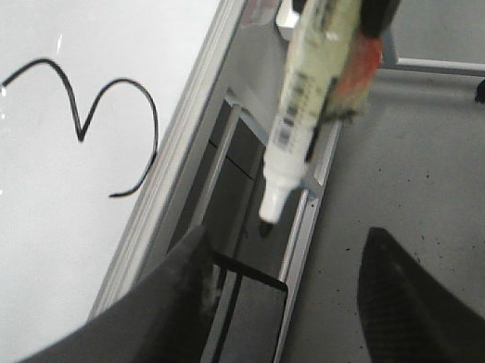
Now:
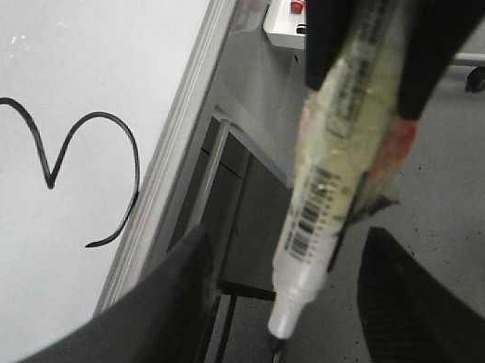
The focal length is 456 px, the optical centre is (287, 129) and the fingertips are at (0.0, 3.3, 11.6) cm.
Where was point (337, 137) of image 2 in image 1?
[312, 46]
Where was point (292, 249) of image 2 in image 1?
[278, 141]
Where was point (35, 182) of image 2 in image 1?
[68, 136]
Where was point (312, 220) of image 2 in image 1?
[293, 115]
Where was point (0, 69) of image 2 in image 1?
[42, 34]
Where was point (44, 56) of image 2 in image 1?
[79, 25]
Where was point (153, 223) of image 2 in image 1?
[168, 182]
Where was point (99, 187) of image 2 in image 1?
[122, 145]
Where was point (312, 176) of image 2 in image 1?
[294, 80]
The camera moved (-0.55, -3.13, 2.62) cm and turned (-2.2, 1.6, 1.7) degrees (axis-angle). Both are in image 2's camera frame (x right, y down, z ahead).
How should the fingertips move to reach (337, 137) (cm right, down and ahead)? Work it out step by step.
Match in image 1: (312, 46)
Lens distortion: small
Without the rotation = (312, 46) rotated by (2.2, -1.6, -1.7) degrees = (297, 27)
Disparity in y = 27 - 137 = -110 px
Pixels from centre = 27 - 129 = -102 px
Depth = (focal length × move down - pixels from centre × move ahead) / disparity = (456 × (-3.13) - (-102) × 2.62) / (-110) = (-1427.28 - (-267.24)) / (-110) = -1160.04 / (-110) = 10.5 cm
Right of the camera = (x - centre x) × depth / focal length = (337 - 287) × 10.5 / 456 = 1.2 cm
Down from the camera = (y - centre y) × depth / focal length = (137 - 129) × 10.5 / 456 = 0.2 cm
Offset = (right, down, depth) - fingertips = (1.2, 0.2, 10.5) - (0.0, 3.3, 11.6) = (1.2, -3.1, -1.1) cm
Between the fingers? no
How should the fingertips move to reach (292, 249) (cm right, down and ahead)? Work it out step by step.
Match in image 1: (278, 141)
Lens distortion: small
Without the rotation = (278, 141) rotated by (2.2, -1.6, -1.7) degrees = (265, 124)
Disparity in y = 124 - 249 = -125 px
Pixels from centre = 124 - 129 = -5 px
Depth = (focal length × move down - pixels from centre × move ahead) / disparity = (456 × (-3.13) - (-5) × 2.62) / (-125) = (-1427.28 - (-13.1)) / (-125) = -1414.18 / (-125) = 11.3 cm
Right of the camera = (x - centre x) × depth / focal length = (292 - 287) × 11.3 / 456 = 0.1 cm
Down from the camera = (y - centre y) × depth / focal length = (249 - 129) × 11.3 / 456 = 3.0 cm
Offset = (right, down, depth) - fingertips = (0.1, 3.0, 11.3) - (0.0, 3.3, 11.6) = (0.1, -0.3, -0.3) cm
Between the fingers? yes
